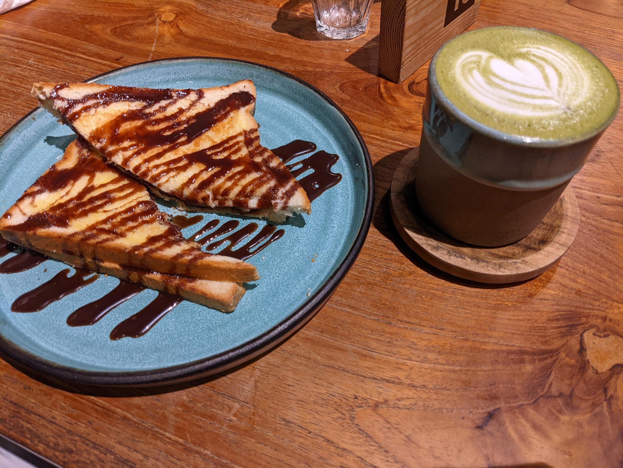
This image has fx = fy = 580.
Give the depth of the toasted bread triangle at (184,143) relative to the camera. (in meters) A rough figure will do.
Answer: 0.33 m
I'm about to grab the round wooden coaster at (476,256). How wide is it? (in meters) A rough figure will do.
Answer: 0.08 m
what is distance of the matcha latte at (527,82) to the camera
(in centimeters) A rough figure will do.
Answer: 24 cm
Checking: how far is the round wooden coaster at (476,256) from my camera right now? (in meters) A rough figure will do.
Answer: 0.27 m
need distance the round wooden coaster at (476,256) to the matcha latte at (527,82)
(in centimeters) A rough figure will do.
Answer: 8 cm
